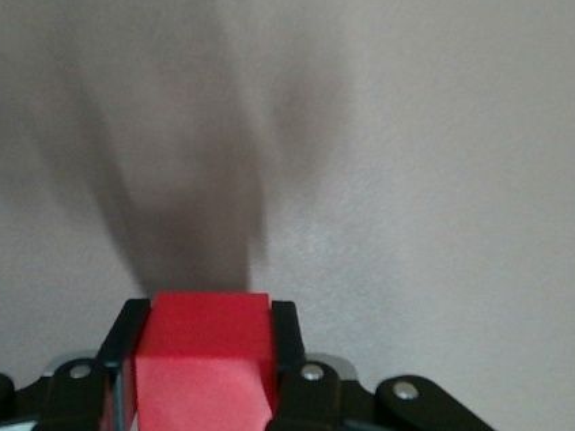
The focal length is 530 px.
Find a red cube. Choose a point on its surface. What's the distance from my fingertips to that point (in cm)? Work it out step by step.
Where the fingertips would meet: pixel (210, 353), depth ≈ 16.4 cm
Red cube: pixel (205, 373), depth ≈ 12.8 cm
Ahead = object depth - fingertip depth = 12.8 - 16.4 = -3.6 cm
Right of the fingertips ≈ 0.1 cm
Down from the fingertips ≈ -0.9 cm
Distance = √(ahead² + right² + down²) = √((-3.6)² + 0.1² + (-0.9)²) = 3.7 cm
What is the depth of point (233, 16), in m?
0.16
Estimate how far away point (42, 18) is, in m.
0.16
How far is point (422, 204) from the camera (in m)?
0.17
